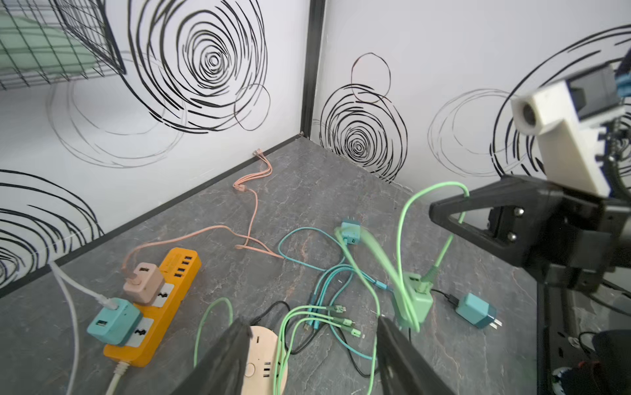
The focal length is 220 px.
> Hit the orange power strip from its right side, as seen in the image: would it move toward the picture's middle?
no
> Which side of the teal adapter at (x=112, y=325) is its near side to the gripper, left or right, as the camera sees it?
right
